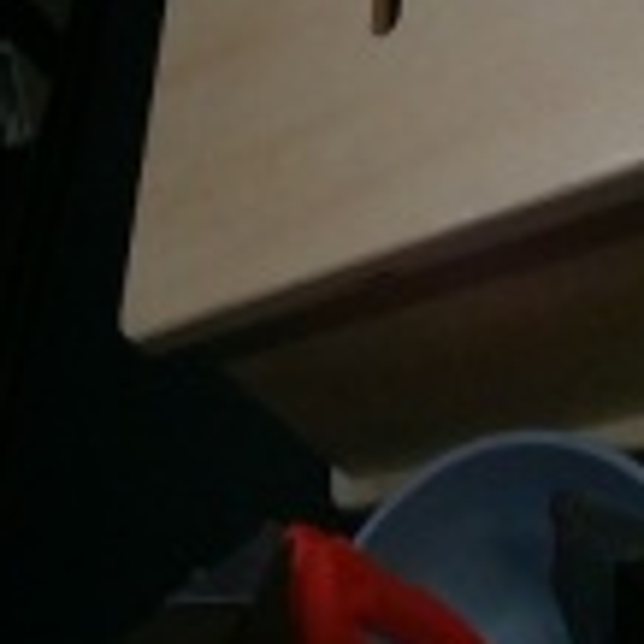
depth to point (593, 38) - 8.5 inches
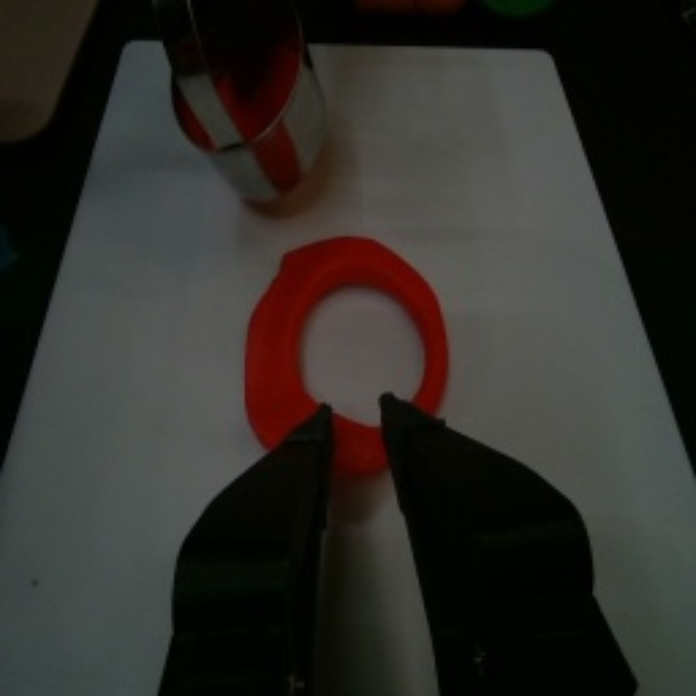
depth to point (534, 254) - 7.9 inches
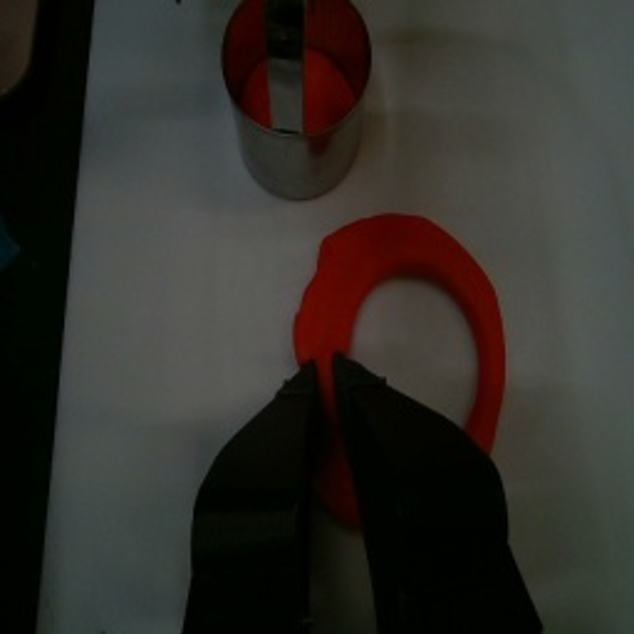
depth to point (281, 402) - 4.4 inches
